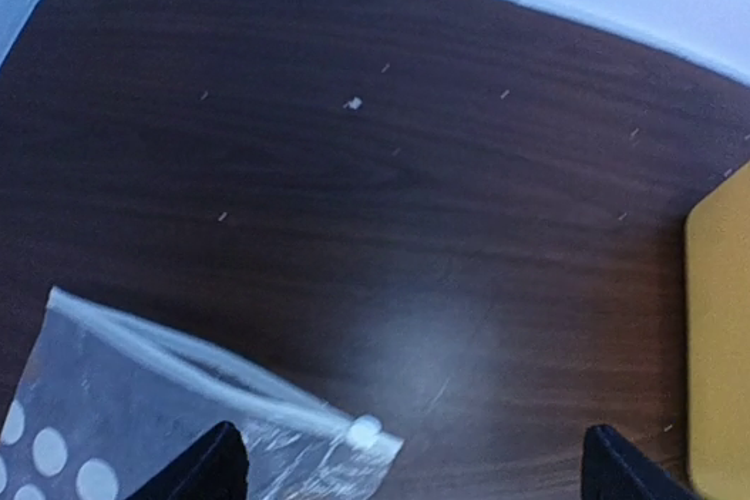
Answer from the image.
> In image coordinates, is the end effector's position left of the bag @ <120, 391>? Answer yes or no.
No
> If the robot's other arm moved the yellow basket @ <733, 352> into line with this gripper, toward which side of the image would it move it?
Left
